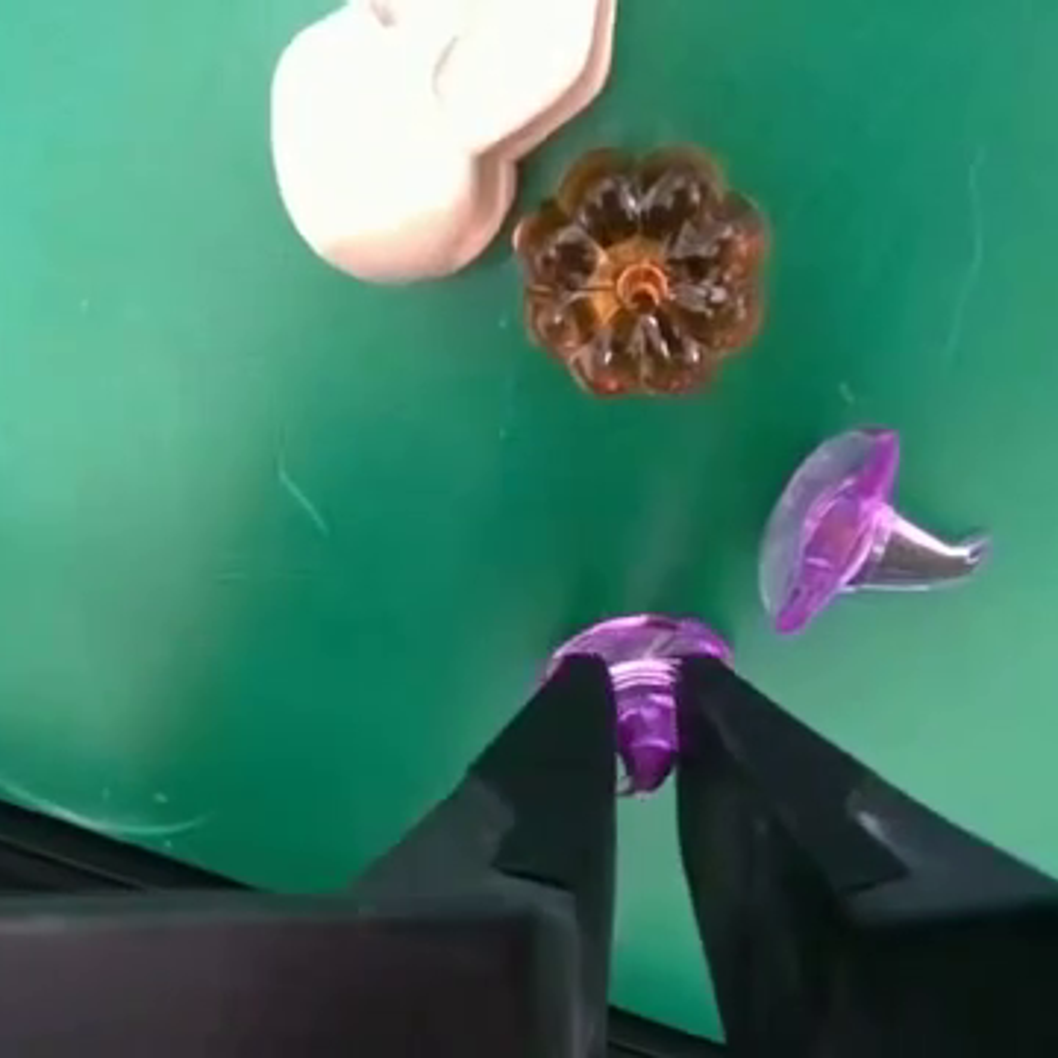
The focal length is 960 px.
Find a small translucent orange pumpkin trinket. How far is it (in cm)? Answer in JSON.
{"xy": [642, 248], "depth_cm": 8.7}
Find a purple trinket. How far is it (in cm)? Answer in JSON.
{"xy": [844, 545], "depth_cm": 10.2}
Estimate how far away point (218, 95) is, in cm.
8.9
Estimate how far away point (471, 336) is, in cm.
9.9
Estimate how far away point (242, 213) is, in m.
0.094
